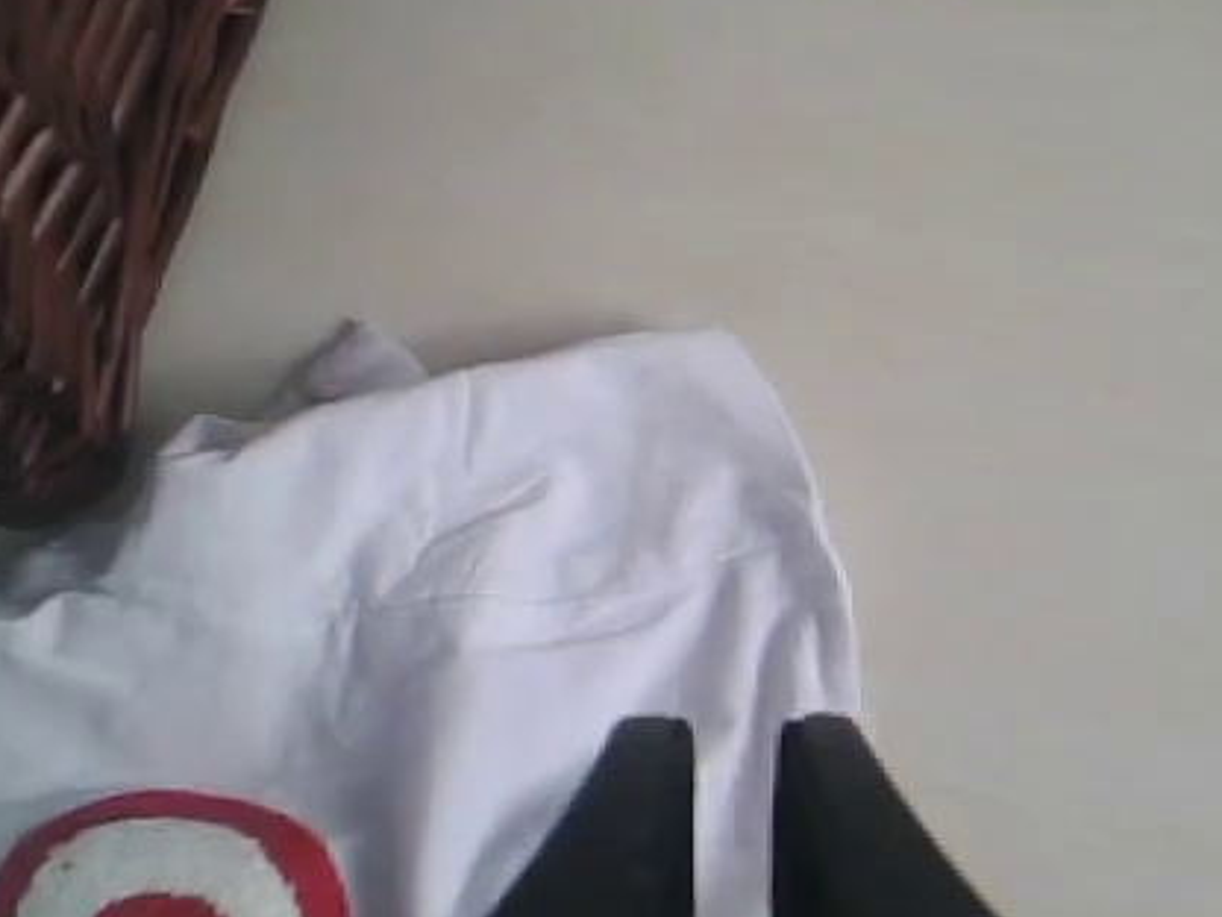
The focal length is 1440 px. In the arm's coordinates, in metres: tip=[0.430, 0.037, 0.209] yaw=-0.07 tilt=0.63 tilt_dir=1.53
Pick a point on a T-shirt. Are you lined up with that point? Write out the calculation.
T-shirt: at (157, 800)
Where the gripper would land, going straight down: (726, 821)
Error right in the picture ≈ -0.133 m
Error up in the picture ≈ 0.003 m
Picture right, in the arm's axes = (cos(yaw), sin(yaw)) = (cos(-0.07), sin(-0.07)) = (0.998, -0.070)
Picture up, in the arm's axes = (-sin(yaw), cos(yaw)) = (0.070, 0.998)
Move = error right · picture right + error up · picture up = -0.133 · (0.998, -0.070) + 0.003 · (0.070, 0.998) = (-0.133, 0.012) m
Goal = tip + move = (0.430, 0.037) + (-0.133, 0.012) = (0.297, 0.049) m
Distance to move = √((-0.133)² + 0.012²) = 0.134 m
Lined up (within 0.02 m)? 0.134 ≥ 0.02, so no
